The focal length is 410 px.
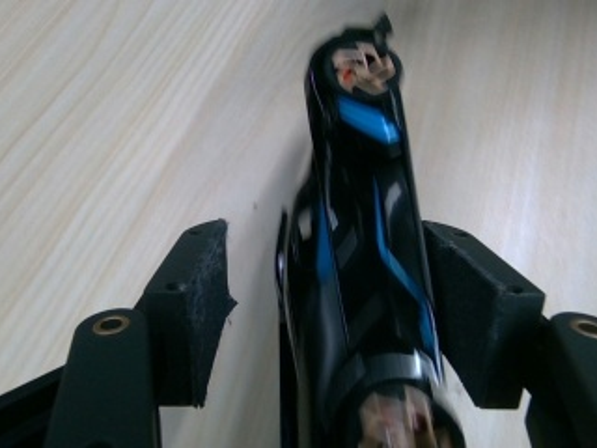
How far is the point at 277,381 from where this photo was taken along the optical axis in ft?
0.46

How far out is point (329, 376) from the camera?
73 mm

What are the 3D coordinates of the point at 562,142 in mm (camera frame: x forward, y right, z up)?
(175, 113, 35)

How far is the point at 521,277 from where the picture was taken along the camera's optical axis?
74mm

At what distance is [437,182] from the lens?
170mm

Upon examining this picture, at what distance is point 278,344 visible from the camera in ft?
0.47

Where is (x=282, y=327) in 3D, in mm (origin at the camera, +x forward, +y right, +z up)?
(146, -6, -37)

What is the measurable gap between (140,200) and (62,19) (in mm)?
145

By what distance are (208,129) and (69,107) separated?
77 mm

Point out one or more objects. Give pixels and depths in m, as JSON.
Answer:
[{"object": "black toy car", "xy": [359, 243], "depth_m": 0.082}]

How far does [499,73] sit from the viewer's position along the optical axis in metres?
0.19

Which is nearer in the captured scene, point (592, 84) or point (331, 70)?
point (331, 70)

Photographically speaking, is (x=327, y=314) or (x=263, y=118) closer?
(x=327, y=314)

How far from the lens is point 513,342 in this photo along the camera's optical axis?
2.83 inches

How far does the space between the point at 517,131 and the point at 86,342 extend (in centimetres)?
18.4

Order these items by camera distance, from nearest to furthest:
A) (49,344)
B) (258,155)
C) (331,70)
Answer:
1. (331,70)
2. (49,344)
3. (258,155)

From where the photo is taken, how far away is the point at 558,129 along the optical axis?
7.01 inches

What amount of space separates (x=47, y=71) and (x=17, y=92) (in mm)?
19
